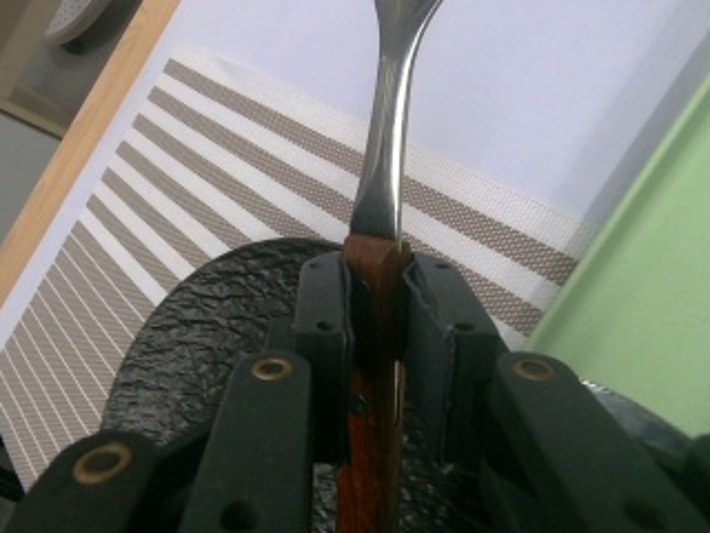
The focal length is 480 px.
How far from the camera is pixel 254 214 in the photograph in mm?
264

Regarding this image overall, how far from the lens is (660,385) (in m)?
0.16

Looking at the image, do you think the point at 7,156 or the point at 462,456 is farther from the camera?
the point at 7,156

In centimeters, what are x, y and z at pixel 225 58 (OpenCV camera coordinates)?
(-8.5, -13.6, 30.9)

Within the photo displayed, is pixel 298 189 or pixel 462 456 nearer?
pixel 462 456

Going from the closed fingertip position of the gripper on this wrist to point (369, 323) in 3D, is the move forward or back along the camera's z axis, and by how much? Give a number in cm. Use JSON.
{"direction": "back", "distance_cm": 1.9}

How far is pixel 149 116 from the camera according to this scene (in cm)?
33.3

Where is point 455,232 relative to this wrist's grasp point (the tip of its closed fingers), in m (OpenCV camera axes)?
(0.040, -0.022, 0.094)

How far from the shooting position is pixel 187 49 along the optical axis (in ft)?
1.09

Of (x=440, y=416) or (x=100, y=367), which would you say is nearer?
(x=440, y=416)

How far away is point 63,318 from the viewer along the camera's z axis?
1.059ft

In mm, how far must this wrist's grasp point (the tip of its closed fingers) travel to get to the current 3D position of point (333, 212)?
131

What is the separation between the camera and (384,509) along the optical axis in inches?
3.94

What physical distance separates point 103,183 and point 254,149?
0.14 meters

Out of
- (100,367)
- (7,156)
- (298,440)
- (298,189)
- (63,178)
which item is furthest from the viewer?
(7,156)

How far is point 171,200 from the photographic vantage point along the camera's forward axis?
0.30m

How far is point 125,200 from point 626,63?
0.969 ft

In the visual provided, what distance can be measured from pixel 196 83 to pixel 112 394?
0.671 ft

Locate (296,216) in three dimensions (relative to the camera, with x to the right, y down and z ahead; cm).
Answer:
(-3.1, -2.6, 25.0)

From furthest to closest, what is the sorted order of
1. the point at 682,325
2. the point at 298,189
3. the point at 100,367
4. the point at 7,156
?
the point at 7,156 > the point at 100,367 > the point at 298,189 > the point at 682,325

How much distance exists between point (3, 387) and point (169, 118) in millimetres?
231

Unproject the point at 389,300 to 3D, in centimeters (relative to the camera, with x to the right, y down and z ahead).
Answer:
(0.7, 0.7, 9.6)

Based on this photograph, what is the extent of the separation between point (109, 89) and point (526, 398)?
441mm

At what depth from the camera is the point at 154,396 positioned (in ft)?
0.78

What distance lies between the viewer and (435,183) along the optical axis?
218mm

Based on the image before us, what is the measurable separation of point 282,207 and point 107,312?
0.14 m

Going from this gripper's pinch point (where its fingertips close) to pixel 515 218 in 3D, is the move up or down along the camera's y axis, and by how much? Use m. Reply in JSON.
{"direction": "up", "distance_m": 0.027}
